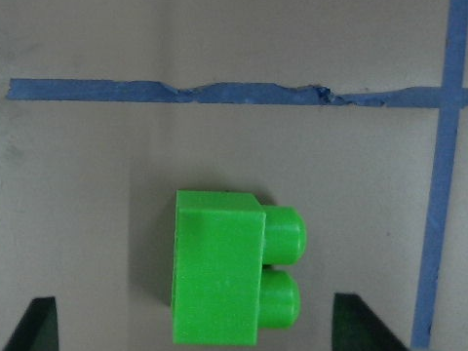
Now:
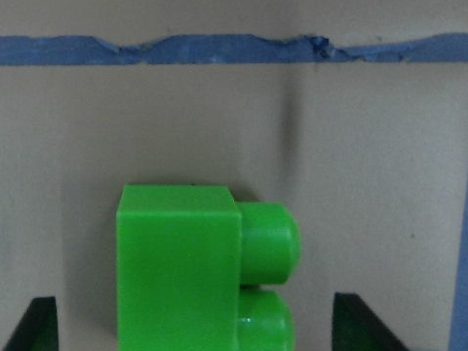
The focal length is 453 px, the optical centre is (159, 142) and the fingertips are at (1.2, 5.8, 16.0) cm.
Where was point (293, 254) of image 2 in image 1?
[301, 245]
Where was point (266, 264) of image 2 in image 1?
[281, 251]
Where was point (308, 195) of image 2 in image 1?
[312, 201]
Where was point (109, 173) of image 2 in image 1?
[166, 180]
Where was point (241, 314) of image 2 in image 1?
[262, 287]
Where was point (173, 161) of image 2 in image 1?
[213, 173]
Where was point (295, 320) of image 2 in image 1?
[300, 295]
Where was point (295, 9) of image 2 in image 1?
[306, 66]
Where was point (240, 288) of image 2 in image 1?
[262, 269]
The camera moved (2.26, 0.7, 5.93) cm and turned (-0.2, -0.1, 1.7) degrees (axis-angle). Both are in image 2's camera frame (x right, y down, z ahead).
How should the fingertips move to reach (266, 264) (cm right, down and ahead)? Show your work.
Same point in image 1: (281, 251)
Lens distortion: small
Corrected for the turn = (281, 251) rotated by (0.2, 0.1, -1.7) degrees = (285, 246)
Shift in x = 285 − 266 = 19 px
Pixels from centre = 285 − 159 = 126 px
Depth = (focal length × move right − pixels from centre × move ahead) ÷ shift = (453 × 2.26 − 126 × 5.93) ÷ 19 = (1023.78 − 747.18) ÷ 19 = 276.6 ÷ 19 = 14.6 cm
Right of the camera = (x − centre x) × depth ÷ focal length = (266 − 159) × 14.6 ÷ 453 = 3.4 cm
Down from the camera = (y − centre y) × depth ÷ focal length = (264 − 142) × 14.6 ÷ 453 = 3.9 cm
Offset = (right, down, depth) − fingertips = (3.4, 3.9, 14.6) − (1.2, 5.8, 16.0) = (2.2, -1.9, -1.4) cm
Between the fingers? no
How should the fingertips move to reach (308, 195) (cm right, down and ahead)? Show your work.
Same point in image 1: (312, 201)
Lens distortion: small
Corrected for the turn = (312, 201) rotated by (0.2, 0.1, -1.7) degrees = (314, 195)
Shift in x = 314 − 308 = 6 px, too small to triangulate
Depth ≈ 16.7 cm
Right of the camera = (x − centre x) × depth ÷ focal length = (308 − 159) × 16.7 ÷ 453 = 5.5 cm
Down from the camera = (y − centre y) × depth ÷ focal length = (195 − 142) × 16.7 ÷ 453 = 2.0 cm
Offset = (right, down, depth) − fingertips = (5.5, 2.0, 16.7) − (1.2, 5.8, 16.0) = (4.3, -3.8, 0.7) cm
Between the fingers? no
